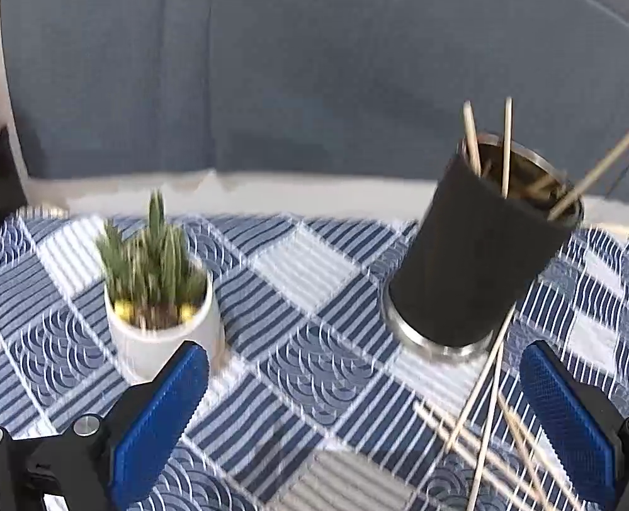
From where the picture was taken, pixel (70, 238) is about 31.8 centimetres away.
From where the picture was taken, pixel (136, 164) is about 38.6 centimetres away.
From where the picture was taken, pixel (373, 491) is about 22.9 centimetres away.
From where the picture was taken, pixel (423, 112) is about 39.9 centimetres away.
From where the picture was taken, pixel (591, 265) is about 43.0 centimetres away.
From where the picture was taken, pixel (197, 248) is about 34.5 centimetres away.
